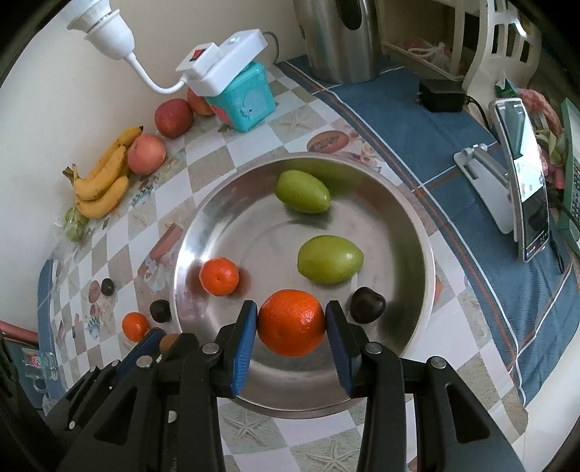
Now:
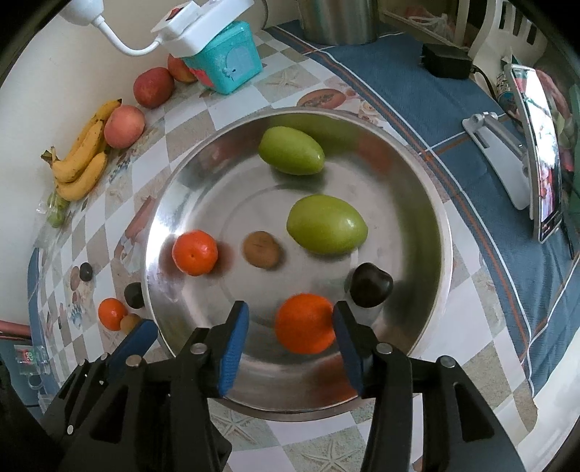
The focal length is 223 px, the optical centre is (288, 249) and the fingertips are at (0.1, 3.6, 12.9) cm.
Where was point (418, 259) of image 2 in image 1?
[406, 282]
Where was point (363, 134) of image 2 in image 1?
[363, 177]
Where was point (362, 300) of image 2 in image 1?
[359, 318]
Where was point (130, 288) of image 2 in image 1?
[155, 305]
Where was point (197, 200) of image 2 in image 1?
[221, 231]
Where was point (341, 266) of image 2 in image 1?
[342, 292]
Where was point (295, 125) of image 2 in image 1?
[306, 169]
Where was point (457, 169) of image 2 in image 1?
[446, 202]
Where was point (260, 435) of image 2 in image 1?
[270, 437]
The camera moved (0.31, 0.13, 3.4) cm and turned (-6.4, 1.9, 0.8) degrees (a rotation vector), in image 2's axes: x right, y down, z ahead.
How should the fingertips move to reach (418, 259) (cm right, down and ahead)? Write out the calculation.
Match in image 1: (406, 282)
Lens distortion: significant, but it mostly cancels in the depth
With the camera's turn undone = (406, 282) rotated by (6.4, -1.9, -0.8) degrees = (396, 255)
Parallax in x = 396 - 418 = -22 px
Pixels from centre = 396 - 288 = 108 px
Depth = (focal length · move right - pixels from centre · move ahead) / parallax = (223 · 0.31 - 108 · 3.4) / (-22) = (69.13 - 367.2) / (-22) = -298.07 / (-22) = 13.5 cm
Right of the camera ≈ 9.0 cm
Down from the camera ≈ 0.7 cm
Offset = (right, down, depth) - fingertips = (9.0, 0.7, 13.5) - (0.1, 3.6, 12.9) = (8.9, -2.9, 0.6) cm
Between the fingers? no
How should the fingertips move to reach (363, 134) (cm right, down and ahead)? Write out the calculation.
Match in image 1: (363, 177)
Lens distortion: too large to triangulate
Depth by eye ≈ 14.7 cm
Right of the camera ≈ 5.7 cm
Down from the camera ≈ -8.8 cm
Offset = (right, down, depth) - fingertips = (5.7, -8.8, 14.7) - (0.1, 3.6, 12.9) = (5.6, -12.4, 1.8) cm
Between the fingers? no
